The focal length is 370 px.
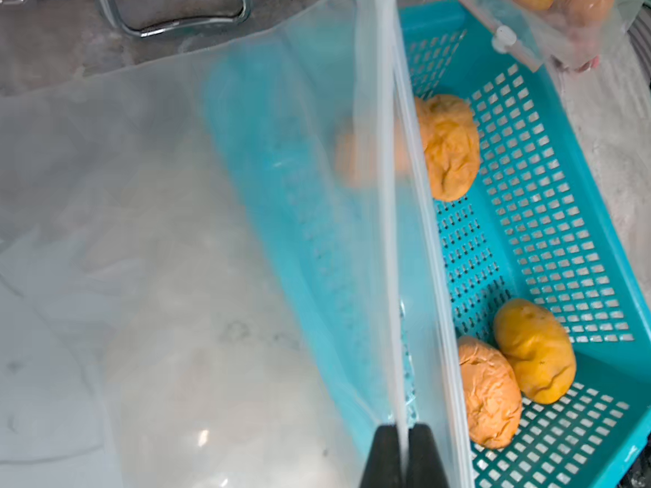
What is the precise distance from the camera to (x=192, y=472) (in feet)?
0.950

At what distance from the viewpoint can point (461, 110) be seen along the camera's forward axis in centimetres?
31.7

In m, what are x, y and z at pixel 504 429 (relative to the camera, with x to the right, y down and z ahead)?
(0.145, 0.141, 0.285)

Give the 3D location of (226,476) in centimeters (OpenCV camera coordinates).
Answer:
(-6.7, 15.5, 29.4)

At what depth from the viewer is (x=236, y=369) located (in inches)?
11.93

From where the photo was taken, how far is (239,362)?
0.997 feet

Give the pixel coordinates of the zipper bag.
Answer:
(386, 127)

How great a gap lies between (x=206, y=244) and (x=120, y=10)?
18.0cm

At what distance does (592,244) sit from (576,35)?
0.886 feet

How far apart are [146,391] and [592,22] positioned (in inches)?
22.42

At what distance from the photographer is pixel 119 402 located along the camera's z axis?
0.285 m

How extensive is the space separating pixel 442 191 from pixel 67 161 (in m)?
0.285

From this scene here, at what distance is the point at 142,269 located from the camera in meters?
0.297

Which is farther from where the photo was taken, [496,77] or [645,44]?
[645,44]

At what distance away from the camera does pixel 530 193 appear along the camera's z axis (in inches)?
12.73

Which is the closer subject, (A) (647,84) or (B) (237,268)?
(B) (237,268)

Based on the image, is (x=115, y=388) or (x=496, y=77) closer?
(x=115, y=388)

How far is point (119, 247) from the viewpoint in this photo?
0.971ft
